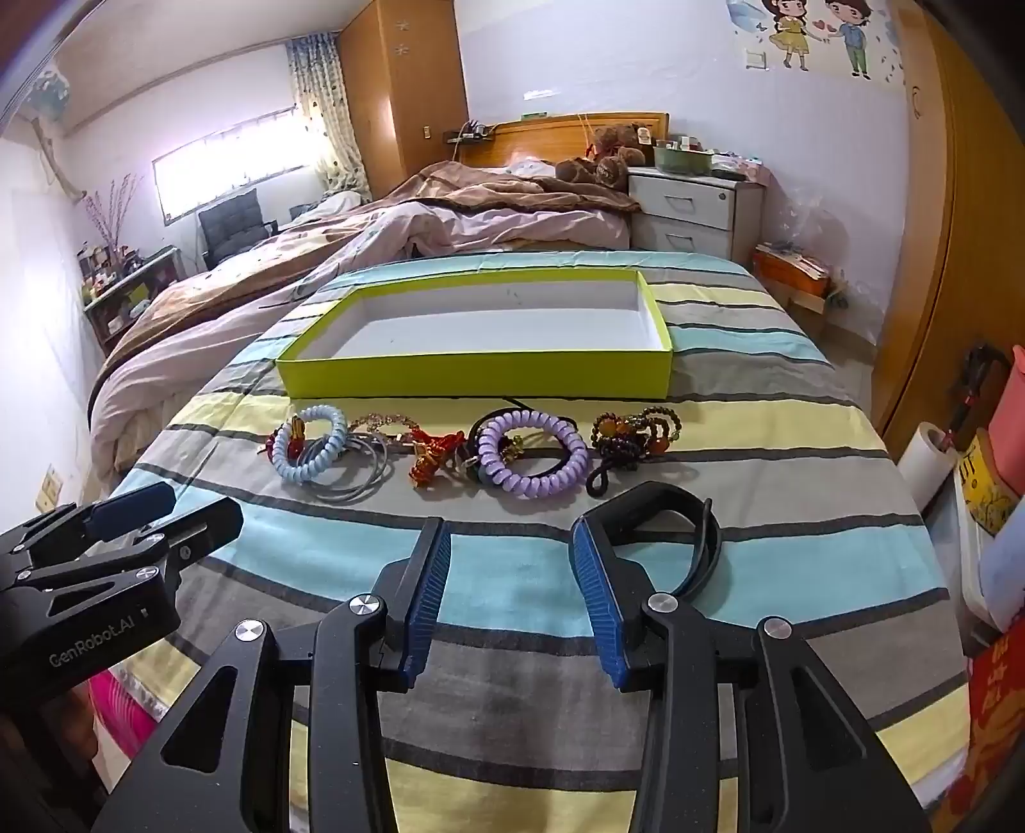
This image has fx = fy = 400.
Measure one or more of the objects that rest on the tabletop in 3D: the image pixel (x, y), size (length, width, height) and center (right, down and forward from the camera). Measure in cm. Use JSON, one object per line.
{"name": "brown beaded bracelet", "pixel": [624, 441], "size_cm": [7.2, 2.7, 2.4], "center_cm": [6.3, 0.8, 19.1]}
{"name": "red string bracelet", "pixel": [432, 452], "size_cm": [2.6, 2.2, 1.8], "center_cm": [-3.8, 2.2, 19.5]}

